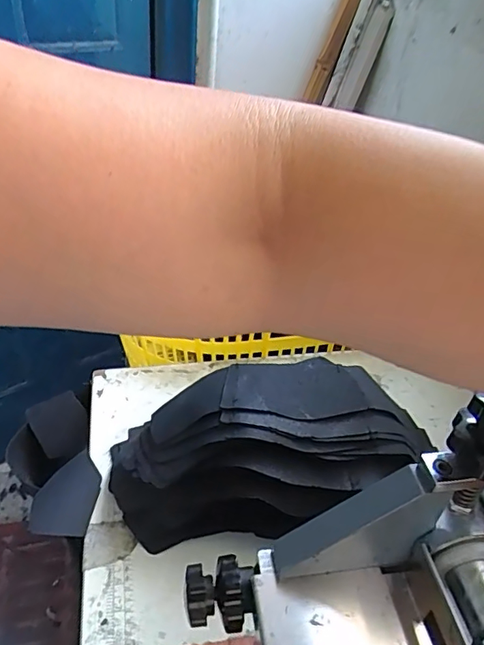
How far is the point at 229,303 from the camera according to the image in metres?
0.178

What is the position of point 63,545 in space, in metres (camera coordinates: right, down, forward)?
(-0.442, 0.554, 1.254)

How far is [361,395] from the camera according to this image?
0.529 m

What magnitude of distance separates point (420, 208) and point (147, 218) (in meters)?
0.083

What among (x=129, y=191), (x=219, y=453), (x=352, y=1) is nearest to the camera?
(x=129, y=191)

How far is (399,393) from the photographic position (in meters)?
0.740

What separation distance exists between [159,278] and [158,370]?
59.0 centimetres

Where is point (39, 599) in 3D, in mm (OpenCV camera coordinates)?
(-460, 631, 1151)

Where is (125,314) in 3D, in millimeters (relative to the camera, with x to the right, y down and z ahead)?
(-40, -3, 175)

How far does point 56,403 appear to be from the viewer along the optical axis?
27.50 inches

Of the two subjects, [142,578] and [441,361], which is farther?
[142,578]

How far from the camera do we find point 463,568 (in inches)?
12.00

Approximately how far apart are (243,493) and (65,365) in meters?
1.049

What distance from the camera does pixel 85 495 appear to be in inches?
22.59

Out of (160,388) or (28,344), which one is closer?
(160,388)

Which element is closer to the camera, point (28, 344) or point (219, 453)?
point (219, 453)

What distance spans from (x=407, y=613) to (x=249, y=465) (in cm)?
18.7

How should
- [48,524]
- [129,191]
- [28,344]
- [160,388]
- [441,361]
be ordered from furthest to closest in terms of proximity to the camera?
1. [28,344]
2. [160,388]
3. [48,524]
4. [441,361]
5. [129,191]

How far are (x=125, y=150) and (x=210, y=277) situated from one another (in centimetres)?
4.9

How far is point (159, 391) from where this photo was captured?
2.303 ft

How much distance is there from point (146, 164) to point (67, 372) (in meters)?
1.358

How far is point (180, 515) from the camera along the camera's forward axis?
1.656ft

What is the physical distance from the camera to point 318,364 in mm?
556
